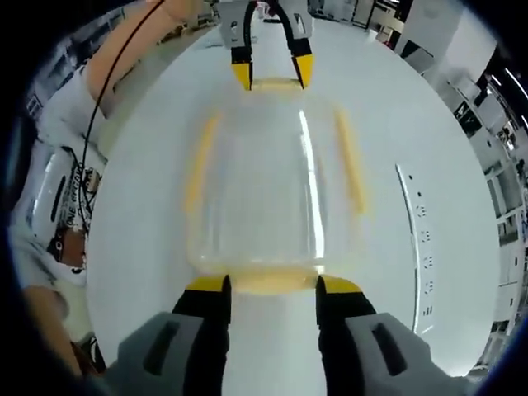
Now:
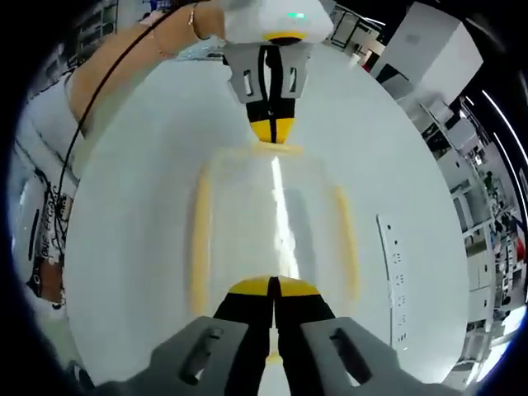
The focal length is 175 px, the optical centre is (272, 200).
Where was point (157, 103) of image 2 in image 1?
[180, 82]
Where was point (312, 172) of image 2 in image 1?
[323, 120]
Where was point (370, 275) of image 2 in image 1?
[389, 223]
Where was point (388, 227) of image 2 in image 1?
[410, 177]
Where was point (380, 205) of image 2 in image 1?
[399, 155]
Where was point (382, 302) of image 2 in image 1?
[405, 258]
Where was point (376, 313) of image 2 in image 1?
[398, 271]
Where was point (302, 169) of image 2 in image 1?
[312, 118]
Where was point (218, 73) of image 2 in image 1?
hidden
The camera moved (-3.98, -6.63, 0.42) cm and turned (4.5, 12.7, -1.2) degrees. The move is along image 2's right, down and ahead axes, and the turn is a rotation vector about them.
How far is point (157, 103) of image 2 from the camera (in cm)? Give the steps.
Same point in image 1: (180, 82)
Lens distortion: too large to triangulate
Estimated depth ≈ 28.4 cm
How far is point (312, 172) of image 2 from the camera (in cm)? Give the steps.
Same point in image 1: (323, 120)
Lens distortion: too large to triangulate
Estimated depth ≈ 28.4 cm
